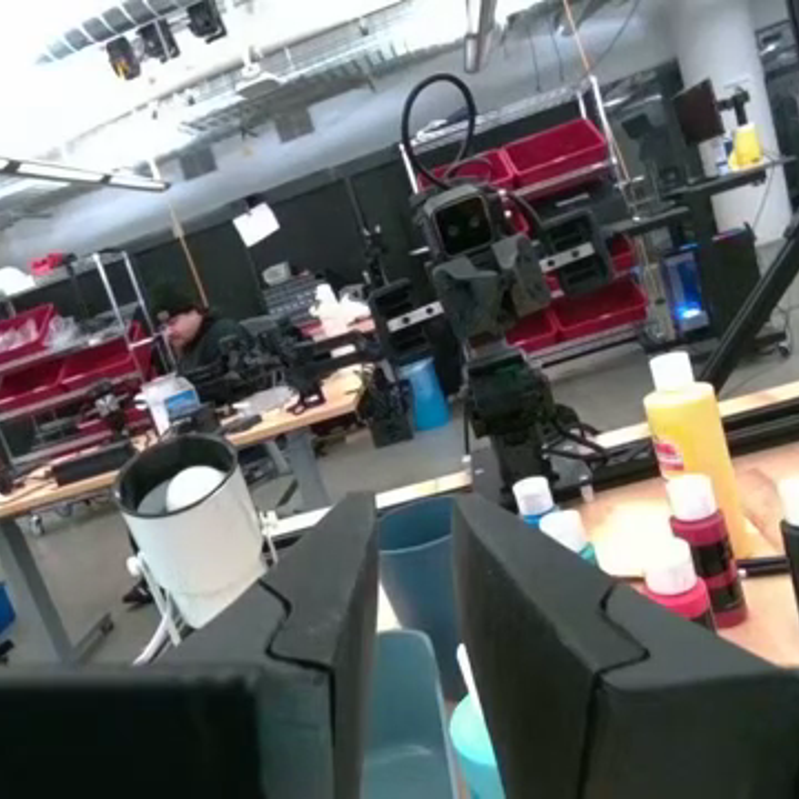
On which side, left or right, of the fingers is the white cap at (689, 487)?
right
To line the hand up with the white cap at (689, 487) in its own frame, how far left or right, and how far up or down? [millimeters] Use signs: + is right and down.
(204, 150)
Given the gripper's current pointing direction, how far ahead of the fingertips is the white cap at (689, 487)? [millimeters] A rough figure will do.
317
